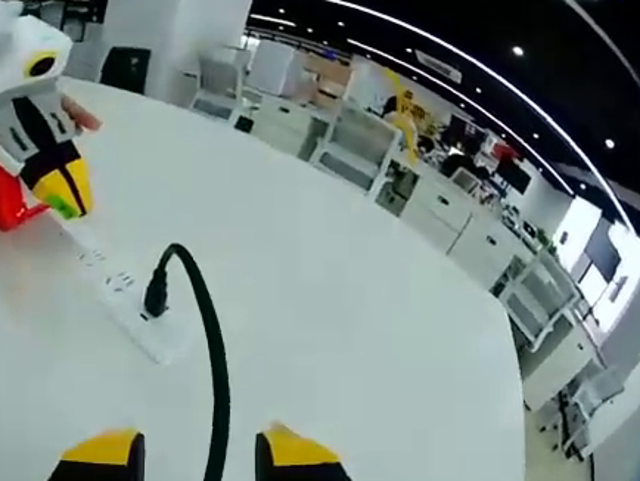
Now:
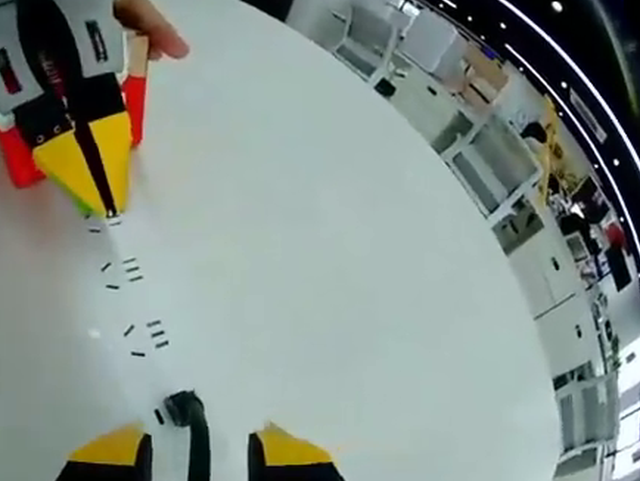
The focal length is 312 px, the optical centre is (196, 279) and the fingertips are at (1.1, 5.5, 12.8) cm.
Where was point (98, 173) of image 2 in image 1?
[74, 191]
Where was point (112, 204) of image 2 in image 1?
[84, 209]
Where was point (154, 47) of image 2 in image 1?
[78, 126]
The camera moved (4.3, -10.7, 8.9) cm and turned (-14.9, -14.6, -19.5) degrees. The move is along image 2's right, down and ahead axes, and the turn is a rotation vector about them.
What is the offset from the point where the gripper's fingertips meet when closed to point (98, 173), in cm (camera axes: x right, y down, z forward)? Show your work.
In image 1: (74, 191)
Lens distortion: significant, but it mostly cancels in the depth
Corrected for the turn = (74, 191) rotated by (14.9, 14.6, 19.5) degrees = (201, 77)
Disparity in x = 201 - 98 = 103 px
Pixels from centre = 201 - 196 = 5 px
Depth = (focal length * move right - pixels from centre * move ahead) / disparity = (312 * 4.3 - 5 * 8.9) / 103 = (1341.6 - 44.5) / 103 = 1297.1 / 103 = 12.6 cm
Right of the camera ≈ -4.3 cm
Down from the camera ≈ -4.6 cm
Offset = (right, down, depth) - fingertips = (-4.3, -4.6, 12.6) - (1.1, 5.5, 12.8) = (-5.4, -10.1, -0.2) cm
Would closing now pinch that exact spot? no
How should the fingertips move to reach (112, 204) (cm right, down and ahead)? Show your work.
In image 1: (84, 209)
Lens distortion: too large to triangulate
Depth ≈ 14.4 cm
Right of the camera ≈ -4.0 cm
Down from the camera ≈ -3.6 cm
Offset = (right, down, depth) - fingertips = (-4.0, -3.6, 14.4) - (1.1, 5.5, 12.8) = (-5.1, -9.1, 1.6) cm
Would closing now pinch that exact spot? no
